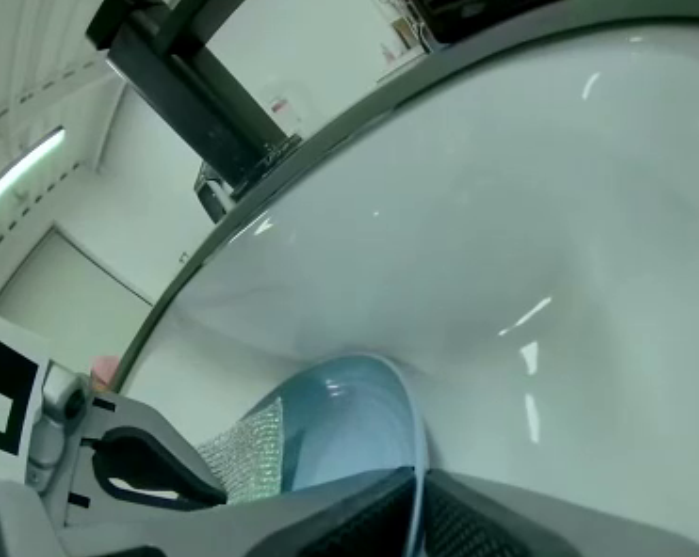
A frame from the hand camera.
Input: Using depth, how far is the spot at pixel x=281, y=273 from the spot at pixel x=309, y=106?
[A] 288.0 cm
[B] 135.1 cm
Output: A
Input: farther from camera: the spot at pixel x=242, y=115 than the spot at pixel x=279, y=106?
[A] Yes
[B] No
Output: B
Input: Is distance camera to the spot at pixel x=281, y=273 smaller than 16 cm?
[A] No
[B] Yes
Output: A
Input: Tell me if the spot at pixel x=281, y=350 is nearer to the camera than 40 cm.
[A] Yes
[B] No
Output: A
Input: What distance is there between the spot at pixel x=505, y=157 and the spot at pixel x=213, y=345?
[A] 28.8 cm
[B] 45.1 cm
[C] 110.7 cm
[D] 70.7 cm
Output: A
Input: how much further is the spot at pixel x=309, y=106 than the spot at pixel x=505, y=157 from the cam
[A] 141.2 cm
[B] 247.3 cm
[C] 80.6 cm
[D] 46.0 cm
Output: B
